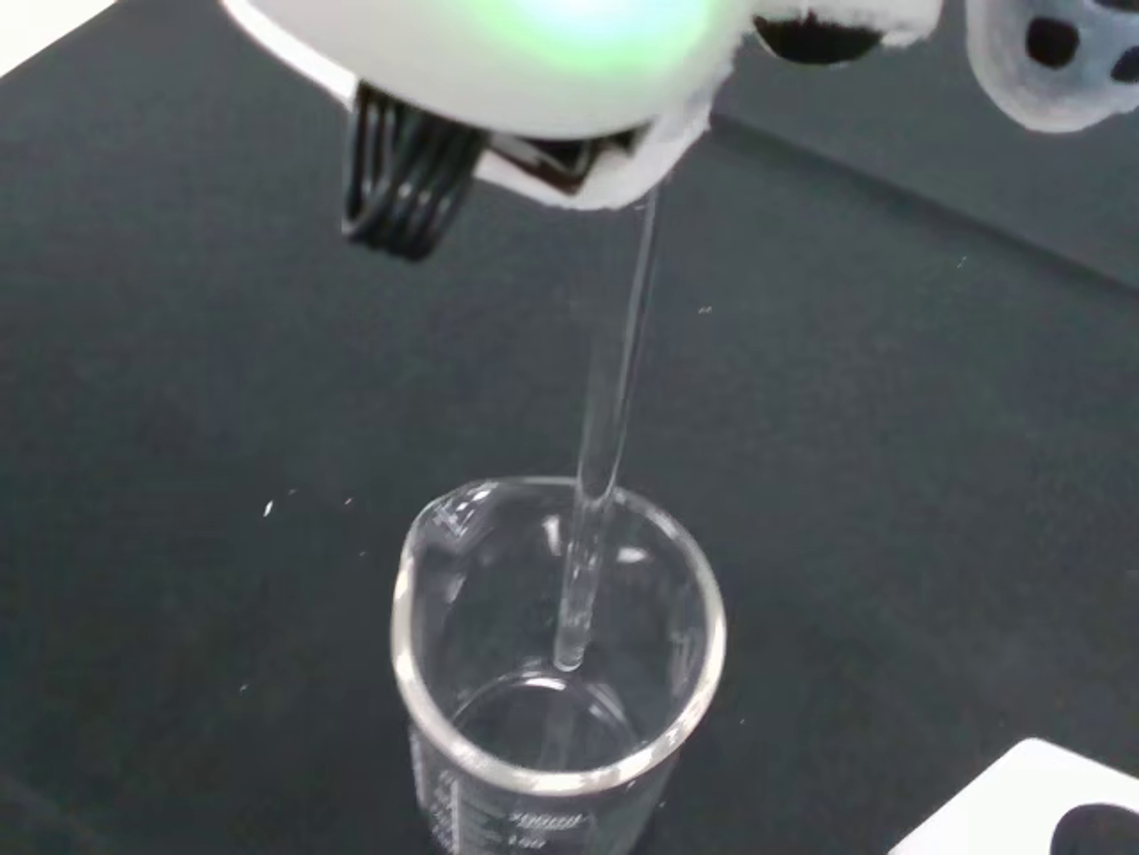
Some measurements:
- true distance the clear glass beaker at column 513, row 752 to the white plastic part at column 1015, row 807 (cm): 13
